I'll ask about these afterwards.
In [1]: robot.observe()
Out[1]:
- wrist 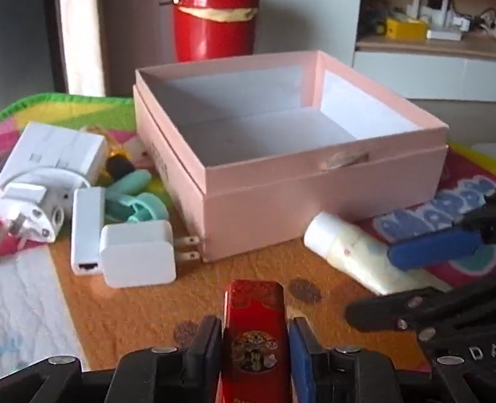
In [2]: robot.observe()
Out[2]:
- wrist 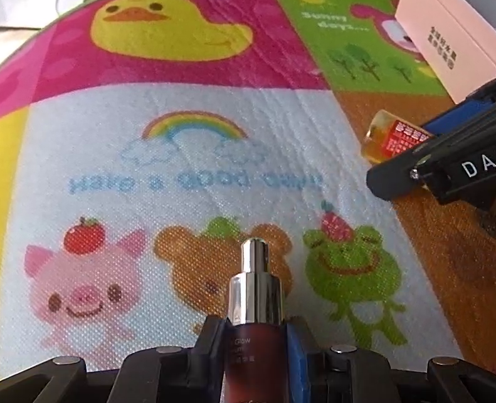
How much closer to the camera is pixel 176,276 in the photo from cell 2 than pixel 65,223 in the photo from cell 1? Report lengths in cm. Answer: 14.1
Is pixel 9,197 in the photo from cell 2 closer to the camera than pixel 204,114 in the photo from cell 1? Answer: Yes.
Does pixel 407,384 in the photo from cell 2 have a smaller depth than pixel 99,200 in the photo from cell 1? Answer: Yes.
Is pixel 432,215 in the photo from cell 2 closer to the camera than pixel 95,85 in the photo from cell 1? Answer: Yes.
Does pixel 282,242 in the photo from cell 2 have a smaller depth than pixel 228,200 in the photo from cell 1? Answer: Yes.
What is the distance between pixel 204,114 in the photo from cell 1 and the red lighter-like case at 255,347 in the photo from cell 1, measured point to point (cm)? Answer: 36.1
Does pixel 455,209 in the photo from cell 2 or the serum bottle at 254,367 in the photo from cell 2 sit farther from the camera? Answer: pixel 455,209 in the photo from cell 2
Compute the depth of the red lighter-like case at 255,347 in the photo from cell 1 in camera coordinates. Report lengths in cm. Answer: 12.6
